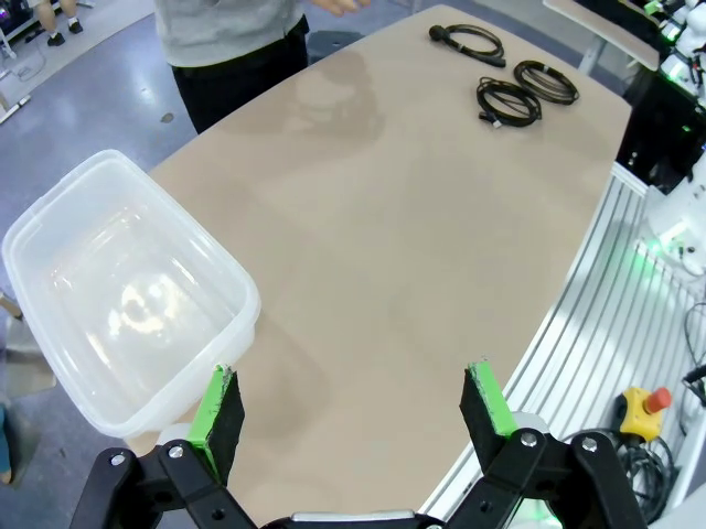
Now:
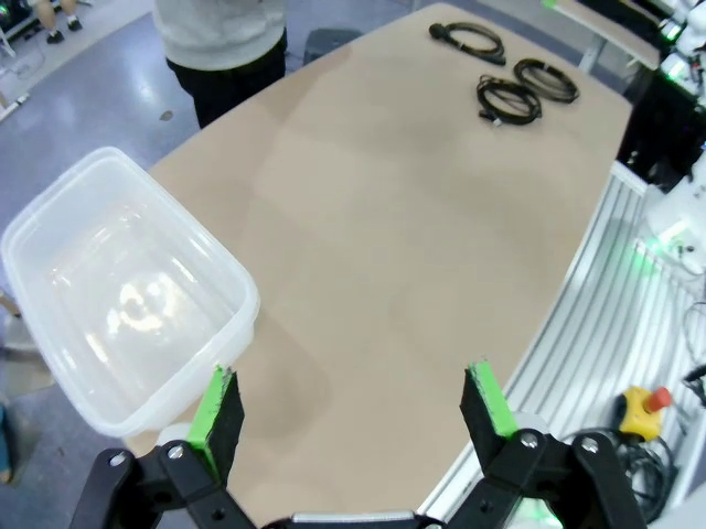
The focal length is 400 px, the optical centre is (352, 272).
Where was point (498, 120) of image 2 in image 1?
[497, 122]
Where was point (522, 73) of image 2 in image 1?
[522, 75]
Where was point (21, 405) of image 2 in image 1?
[22, 406]
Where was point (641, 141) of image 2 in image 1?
[641, 142]
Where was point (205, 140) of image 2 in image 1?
[206, 143]
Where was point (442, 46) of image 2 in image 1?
[442, 48]
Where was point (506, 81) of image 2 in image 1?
[506, 82]
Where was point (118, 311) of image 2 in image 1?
[119, 312]
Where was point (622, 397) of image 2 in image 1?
[622, 397]
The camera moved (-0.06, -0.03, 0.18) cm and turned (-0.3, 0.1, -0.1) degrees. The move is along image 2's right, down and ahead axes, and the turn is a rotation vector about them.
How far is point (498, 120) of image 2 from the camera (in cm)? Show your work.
Match in image 1: (497, 122)
Lens distortion: too large to triangulate
Depth by eye ≈ 65.8 cm
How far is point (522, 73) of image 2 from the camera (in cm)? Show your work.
Match in image 1: (522, 75)
Lens distortion: too large to triangulate
Depth by eye ≈ 76.1 cm
